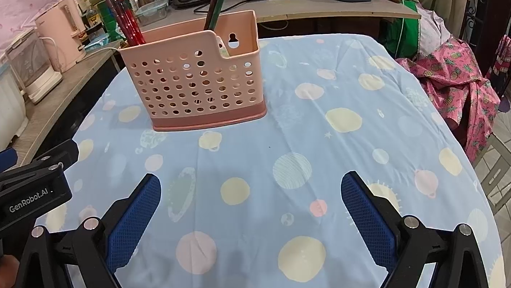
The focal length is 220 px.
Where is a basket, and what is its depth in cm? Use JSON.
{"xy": [188, 88], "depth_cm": 28.8}
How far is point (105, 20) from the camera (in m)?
0.642
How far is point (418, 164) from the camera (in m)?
0.223
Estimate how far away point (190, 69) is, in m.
0.271
